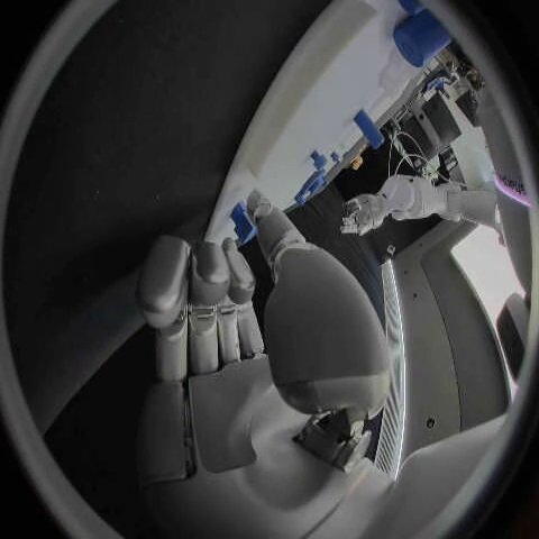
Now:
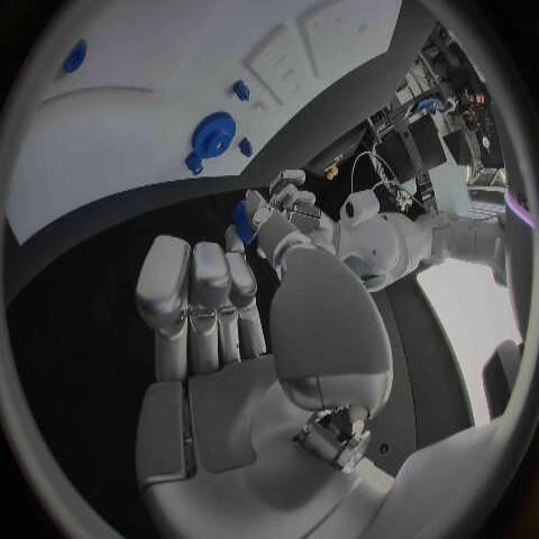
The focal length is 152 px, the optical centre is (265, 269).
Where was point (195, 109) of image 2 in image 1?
[308, 176]
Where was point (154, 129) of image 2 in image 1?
[289, 191]
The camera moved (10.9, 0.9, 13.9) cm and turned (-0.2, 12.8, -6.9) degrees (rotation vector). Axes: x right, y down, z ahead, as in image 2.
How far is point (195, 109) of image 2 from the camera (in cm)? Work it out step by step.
Match in image 1: (308, 176)
Lens distortion: too large to triangulate
Depth by eye ~ 11.6 cm
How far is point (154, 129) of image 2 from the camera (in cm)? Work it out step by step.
Match in image 1: (289, 191)
Lens distortion: too large to triangulate
Depth by eye ~ 10.2 cm
